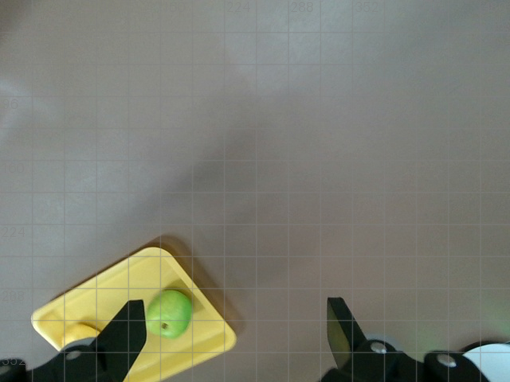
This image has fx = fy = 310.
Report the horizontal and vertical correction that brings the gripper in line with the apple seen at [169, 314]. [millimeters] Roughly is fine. 137 mm left / 193 mm down.
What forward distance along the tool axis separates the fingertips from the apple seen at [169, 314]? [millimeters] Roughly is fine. About 347 mm.
